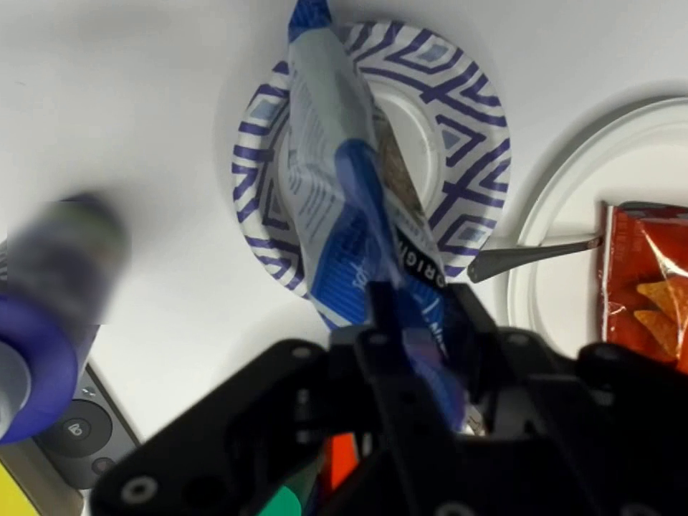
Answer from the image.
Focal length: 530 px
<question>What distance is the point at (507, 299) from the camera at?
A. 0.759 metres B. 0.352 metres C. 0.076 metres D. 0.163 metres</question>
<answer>B</answer>
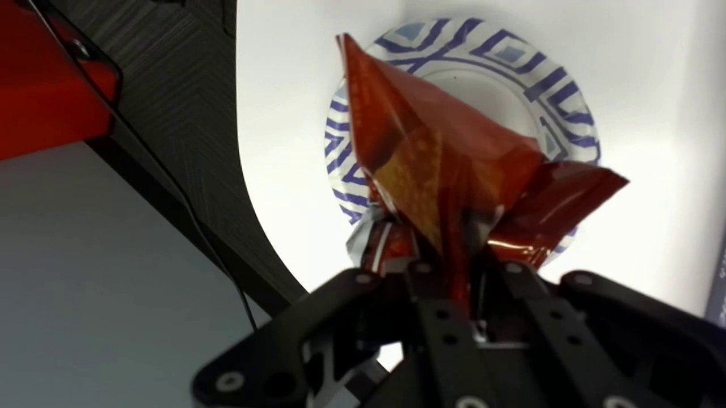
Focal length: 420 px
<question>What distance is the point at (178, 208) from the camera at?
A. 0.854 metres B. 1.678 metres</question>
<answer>B</answer>
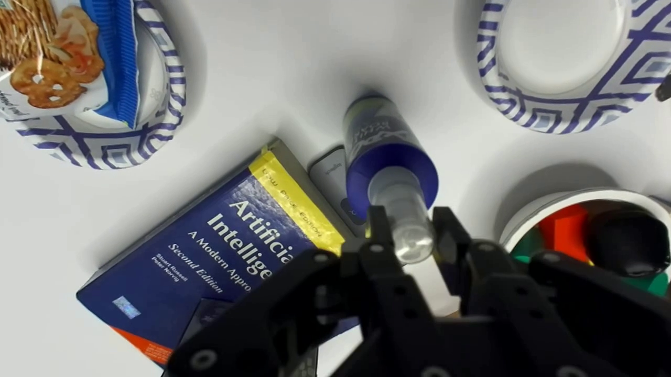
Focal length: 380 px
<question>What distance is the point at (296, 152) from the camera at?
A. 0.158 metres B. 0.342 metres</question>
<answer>B</answer>
